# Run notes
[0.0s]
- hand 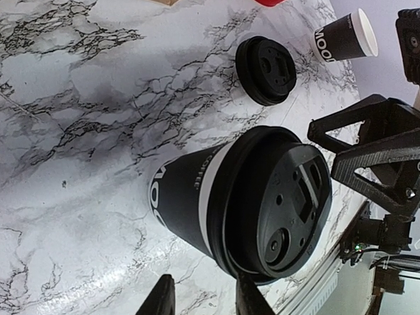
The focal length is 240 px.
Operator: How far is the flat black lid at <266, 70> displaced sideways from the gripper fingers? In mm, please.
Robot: Right 73 millimeters
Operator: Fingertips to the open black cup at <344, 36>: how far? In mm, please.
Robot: 407 millimeters
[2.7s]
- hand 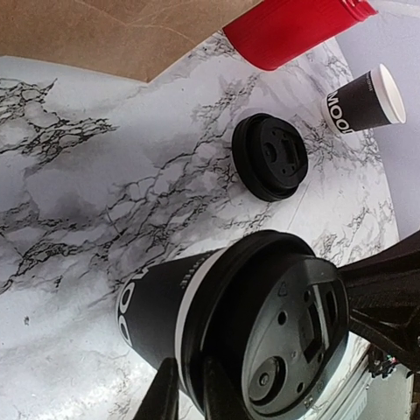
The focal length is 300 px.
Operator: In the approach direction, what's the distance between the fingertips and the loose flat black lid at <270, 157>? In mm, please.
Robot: 200 millimeters
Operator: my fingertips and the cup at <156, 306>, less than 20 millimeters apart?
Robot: No
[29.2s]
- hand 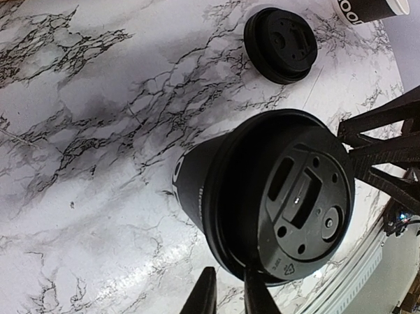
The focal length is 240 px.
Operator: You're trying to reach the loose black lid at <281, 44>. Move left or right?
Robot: Right
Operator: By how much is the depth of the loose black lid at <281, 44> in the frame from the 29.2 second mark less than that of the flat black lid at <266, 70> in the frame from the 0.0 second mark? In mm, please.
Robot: 40 millimeters
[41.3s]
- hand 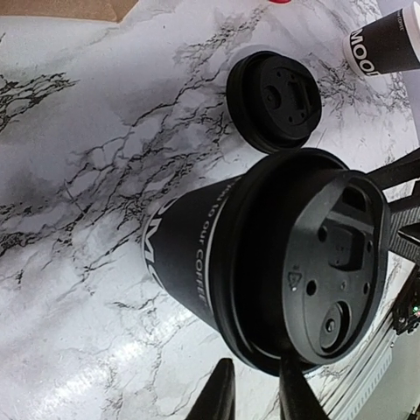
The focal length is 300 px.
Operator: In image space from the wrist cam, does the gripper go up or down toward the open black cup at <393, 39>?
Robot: Up
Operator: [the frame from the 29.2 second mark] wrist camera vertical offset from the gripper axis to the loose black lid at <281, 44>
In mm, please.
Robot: Up 97 millimeters
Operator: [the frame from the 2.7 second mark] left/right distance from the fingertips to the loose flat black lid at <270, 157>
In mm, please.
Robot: Right 75 millimeters
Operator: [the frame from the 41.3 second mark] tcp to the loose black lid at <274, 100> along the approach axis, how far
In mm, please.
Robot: 172 millimeters
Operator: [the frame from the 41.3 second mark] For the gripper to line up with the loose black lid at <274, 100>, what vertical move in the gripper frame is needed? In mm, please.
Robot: Up 78 millimeters
